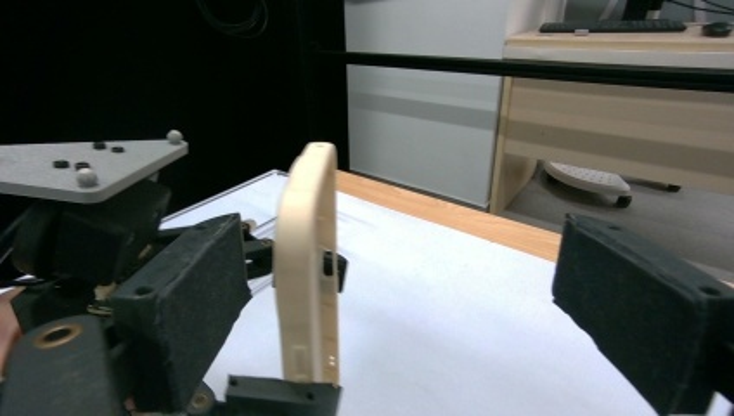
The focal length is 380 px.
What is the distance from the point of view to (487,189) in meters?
1.56

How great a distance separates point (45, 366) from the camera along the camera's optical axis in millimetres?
52

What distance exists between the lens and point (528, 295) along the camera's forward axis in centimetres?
37.2

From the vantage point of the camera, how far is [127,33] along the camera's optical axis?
1.13m

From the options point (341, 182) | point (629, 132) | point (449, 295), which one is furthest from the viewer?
point (629, 132)

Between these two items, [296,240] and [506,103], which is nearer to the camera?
[296,240]

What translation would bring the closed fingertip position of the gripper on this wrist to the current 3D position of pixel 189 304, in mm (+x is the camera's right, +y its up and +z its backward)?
(-41, -11, 44)

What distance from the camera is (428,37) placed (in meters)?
1.43

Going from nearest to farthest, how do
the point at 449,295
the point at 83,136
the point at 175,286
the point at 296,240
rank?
the point at 175,286 → the point at 296,240 → the point at 449,295 → the point at 83,136

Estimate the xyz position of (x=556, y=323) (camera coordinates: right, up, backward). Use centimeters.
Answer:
(17.3, -10.5, -34.0)

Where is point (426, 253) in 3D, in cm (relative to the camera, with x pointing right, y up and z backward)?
(7.1, -5.5, -44.2)

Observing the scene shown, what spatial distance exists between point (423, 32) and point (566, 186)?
1.07 metres

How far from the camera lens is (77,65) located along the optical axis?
3.457 ft

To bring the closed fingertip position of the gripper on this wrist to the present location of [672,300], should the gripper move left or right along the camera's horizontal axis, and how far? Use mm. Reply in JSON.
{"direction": "right", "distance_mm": 43}

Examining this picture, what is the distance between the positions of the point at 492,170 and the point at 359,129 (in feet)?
2.21

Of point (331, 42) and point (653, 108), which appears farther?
point (331, 42)

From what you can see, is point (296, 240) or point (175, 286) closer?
point (175, 286)

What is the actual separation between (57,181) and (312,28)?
4.765 feet

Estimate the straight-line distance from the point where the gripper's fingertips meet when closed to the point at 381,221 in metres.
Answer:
0.40

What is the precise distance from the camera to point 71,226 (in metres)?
0.13

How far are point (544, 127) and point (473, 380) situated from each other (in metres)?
1.28

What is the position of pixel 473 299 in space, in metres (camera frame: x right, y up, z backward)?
(0.107, -0.091, -0.374)

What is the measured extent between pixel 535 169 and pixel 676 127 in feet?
3.06

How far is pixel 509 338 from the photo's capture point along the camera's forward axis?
1.074 feet

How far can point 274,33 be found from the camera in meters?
1.45

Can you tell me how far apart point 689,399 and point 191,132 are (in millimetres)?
1498

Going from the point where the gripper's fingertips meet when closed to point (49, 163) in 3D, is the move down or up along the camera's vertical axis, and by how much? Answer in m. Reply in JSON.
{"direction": "up", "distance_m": 0.023}
